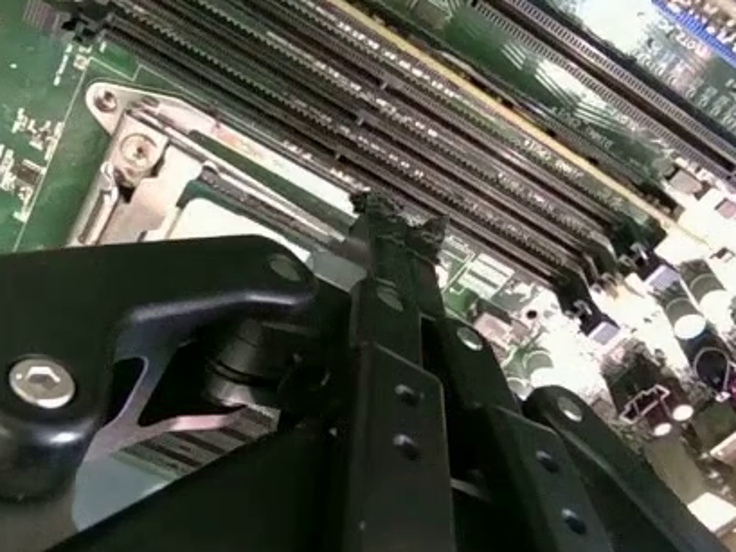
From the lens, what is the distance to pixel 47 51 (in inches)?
6.38

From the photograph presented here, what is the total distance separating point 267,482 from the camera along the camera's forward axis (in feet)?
0.251

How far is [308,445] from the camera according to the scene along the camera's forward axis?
0.085m

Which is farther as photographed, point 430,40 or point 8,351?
point 430,40

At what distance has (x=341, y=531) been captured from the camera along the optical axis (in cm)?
6.7

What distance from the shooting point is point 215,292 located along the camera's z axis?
0.099 meters

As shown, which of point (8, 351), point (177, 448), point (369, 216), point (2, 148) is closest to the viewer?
point (8, 351)

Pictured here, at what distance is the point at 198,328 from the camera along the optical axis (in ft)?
0.328

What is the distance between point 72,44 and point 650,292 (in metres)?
0.160

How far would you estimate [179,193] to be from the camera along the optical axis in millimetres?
173

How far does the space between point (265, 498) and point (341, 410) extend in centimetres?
1.8

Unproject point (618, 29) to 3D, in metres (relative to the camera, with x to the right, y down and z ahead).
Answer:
(0.055, -0.054, 0.160)

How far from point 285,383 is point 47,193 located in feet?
0.354

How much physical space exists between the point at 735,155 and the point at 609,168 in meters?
0.027

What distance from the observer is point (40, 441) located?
6.6 centimetres

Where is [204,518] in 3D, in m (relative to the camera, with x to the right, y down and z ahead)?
(-0.016, 0.024, 0.068)

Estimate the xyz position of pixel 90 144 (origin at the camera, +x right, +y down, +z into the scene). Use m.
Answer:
(-0.069, -0.033, 0.175)

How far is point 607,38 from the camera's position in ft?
0.528

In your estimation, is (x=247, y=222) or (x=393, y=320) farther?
(x=247, y=222)

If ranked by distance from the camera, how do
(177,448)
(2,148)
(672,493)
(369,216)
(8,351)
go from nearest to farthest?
(8,351) < (672,493) < (369,216) < (2,148) < (177,448)

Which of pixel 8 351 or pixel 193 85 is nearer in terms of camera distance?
pixel 8 351

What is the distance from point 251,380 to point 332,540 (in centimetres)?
4.4

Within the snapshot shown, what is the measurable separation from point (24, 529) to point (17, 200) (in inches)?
5.44
